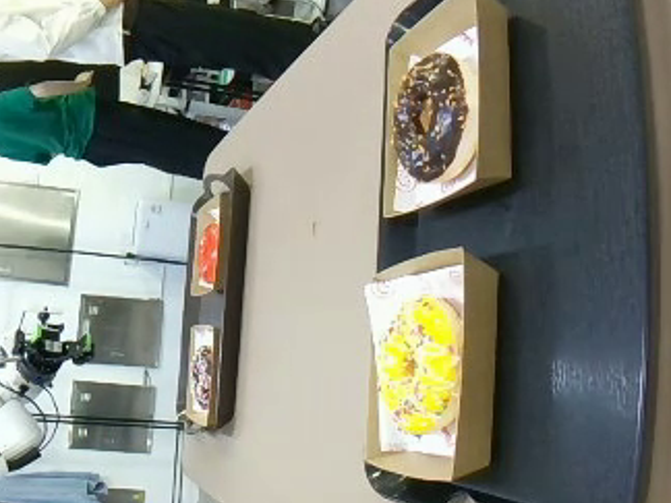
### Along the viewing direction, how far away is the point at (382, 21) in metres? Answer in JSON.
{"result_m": 0.7}

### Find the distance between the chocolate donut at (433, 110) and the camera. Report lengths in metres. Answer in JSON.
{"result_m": 0.5}

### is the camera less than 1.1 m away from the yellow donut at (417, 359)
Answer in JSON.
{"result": true}

